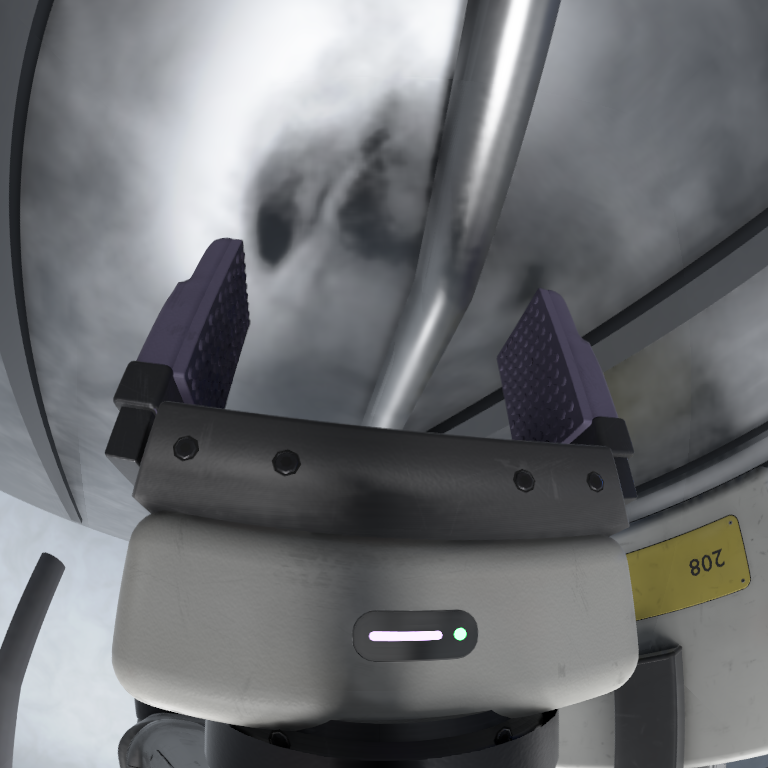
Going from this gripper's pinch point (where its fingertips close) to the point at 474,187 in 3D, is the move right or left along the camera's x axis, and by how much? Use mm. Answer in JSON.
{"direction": "right", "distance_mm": 23}

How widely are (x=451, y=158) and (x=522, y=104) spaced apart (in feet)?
0.079

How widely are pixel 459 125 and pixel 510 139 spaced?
13mm

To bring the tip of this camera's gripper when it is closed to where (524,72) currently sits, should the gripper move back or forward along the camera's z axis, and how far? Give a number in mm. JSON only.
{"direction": "back", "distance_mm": 63}

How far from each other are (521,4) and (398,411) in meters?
0.162

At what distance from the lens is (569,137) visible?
94mm

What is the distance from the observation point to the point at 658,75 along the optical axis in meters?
0.070

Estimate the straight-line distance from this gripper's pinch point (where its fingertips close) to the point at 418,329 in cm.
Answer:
1.7

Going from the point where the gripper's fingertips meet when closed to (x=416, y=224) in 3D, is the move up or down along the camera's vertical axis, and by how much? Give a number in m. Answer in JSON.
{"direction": "up", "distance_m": 0.027}

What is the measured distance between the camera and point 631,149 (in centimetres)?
9.3

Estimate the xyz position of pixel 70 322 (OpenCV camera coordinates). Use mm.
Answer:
(-165, -32, 158)

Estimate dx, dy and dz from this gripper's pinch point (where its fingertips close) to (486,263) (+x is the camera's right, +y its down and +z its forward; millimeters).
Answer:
(37, -18, 9)

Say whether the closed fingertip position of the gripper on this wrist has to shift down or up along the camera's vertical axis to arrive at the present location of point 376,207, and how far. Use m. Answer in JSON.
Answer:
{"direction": "up", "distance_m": 0.031}

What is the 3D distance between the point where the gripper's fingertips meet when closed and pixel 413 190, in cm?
3.8

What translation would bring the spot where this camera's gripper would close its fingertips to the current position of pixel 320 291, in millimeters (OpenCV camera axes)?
(-26, -9, 21)

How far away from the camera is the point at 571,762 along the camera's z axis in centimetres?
23.1

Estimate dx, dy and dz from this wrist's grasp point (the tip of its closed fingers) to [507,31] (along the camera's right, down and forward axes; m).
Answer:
(0.026, -0.049, -0.071)

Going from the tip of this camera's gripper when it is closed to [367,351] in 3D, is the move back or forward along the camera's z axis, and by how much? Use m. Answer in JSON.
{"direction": "forward", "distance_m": 0.050}

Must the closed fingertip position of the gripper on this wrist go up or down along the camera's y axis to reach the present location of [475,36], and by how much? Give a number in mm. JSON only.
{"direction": "up", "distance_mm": 51}

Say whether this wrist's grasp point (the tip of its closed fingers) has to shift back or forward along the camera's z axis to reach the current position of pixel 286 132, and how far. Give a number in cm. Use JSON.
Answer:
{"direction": "back", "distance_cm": 3.2}
